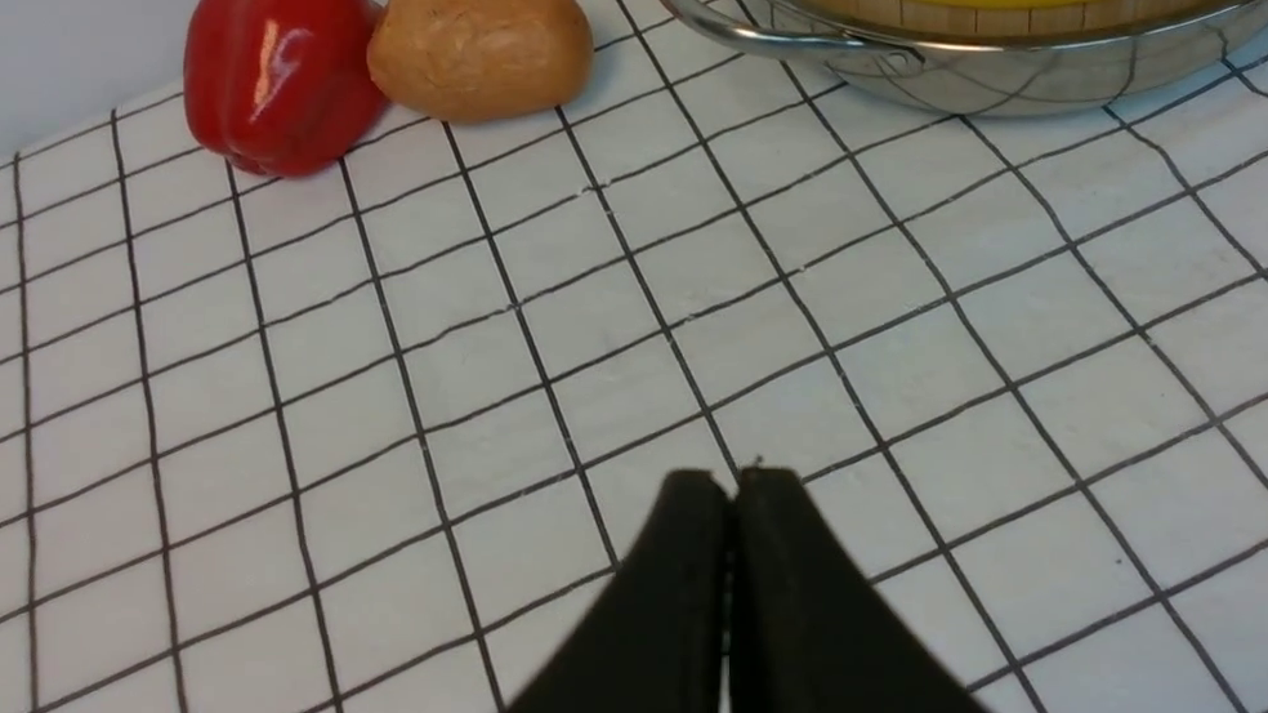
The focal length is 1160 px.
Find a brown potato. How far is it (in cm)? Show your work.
Pixel: (478, 44)
Endpoints: (379, 22), (589, 75)
Span in the image = sqrt((589 - 379)^2 + (75 - 22)^2) = 217 px
True span ≈ 8.6 cm
Depth = focal length * true span / span in the image = 1160 * 8.6 / 217 = 46.0 cm
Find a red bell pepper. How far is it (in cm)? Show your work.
Pixel: (273, 59)
Endpoints: (183, 71), (367, 59)
Span in the image = sqrt((367 - 183)^2 + (71 - 59)^2) = 184 px
True span ≈ 7.3 cm
Depth = focal length * true span / span in the image = 1160 * 7.3 / 184 = 46.0 cm
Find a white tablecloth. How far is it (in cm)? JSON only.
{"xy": [903, 306], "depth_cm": 41.0}
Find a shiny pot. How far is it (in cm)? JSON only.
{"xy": [1034, 65], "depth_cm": 39.7}
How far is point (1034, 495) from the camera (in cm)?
36.0
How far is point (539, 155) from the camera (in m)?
0.483
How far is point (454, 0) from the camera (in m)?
0.460
